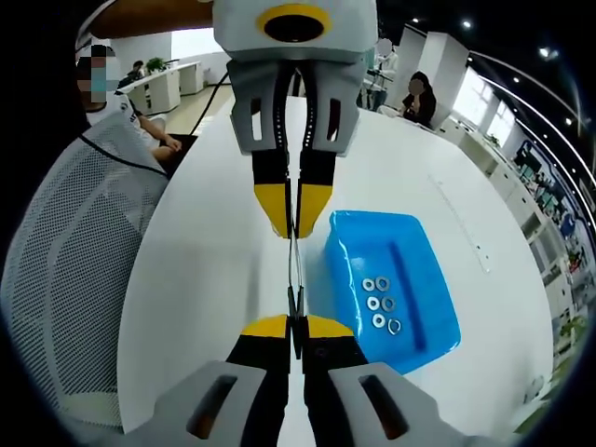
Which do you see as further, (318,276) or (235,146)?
(235,146)

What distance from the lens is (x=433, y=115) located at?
1564 millimetres

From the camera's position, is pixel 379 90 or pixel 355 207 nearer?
pixel 355 207

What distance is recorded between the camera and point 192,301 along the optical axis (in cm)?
16.9

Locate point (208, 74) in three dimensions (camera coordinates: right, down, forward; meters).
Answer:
(-1.981, -3.321, 2.980)

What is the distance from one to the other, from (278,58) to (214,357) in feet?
0.77

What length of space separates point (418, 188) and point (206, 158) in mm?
433

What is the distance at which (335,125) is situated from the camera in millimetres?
108

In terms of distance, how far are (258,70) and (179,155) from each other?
767mm

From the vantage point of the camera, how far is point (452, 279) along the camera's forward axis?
9.06 inches

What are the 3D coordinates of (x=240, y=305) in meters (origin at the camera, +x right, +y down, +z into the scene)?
(-0.057, 0.077, 0.177)

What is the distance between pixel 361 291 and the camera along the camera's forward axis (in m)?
0.20

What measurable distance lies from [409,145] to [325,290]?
1.857 feet

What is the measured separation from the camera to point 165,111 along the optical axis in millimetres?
2281

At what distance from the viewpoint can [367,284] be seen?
0.21m

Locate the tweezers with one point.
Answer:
[293, 275]

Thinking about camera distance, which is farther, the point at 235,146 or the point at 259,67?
the point at 235,146

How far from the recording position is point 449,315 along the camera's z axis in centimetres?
14.4
